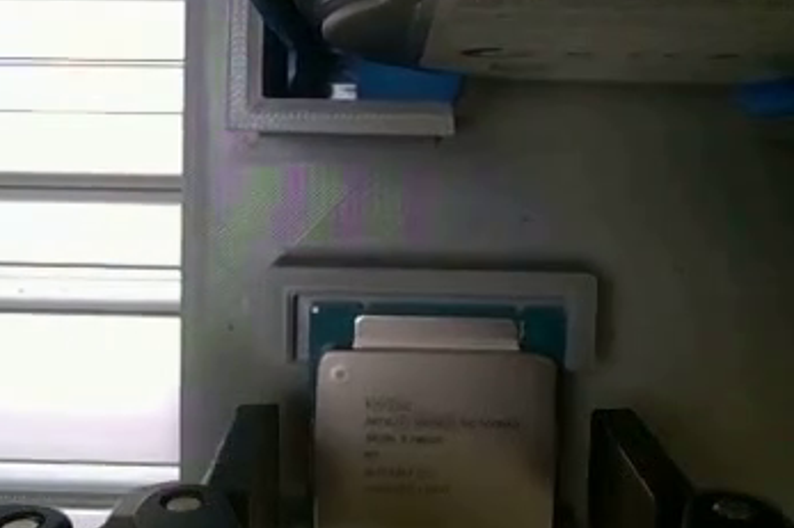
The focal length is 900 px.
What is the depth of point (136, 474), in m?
0.179
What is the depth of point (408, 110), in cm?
13.0
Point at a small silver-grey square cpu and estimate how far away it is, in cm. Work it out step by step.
Position in the image: (435, 460)
Endpoints: (311, 455), (556, 460)
Apparent size = √((556 − 311)² + (460 − 455)²) = 245 px
Real size ≈ 4.2 cm
Distance from the camera = focal length × real size ÷ apparent size = 900 × 4.2 ÷ 245 = 15.4 cm
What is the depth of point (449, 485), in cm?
15.5
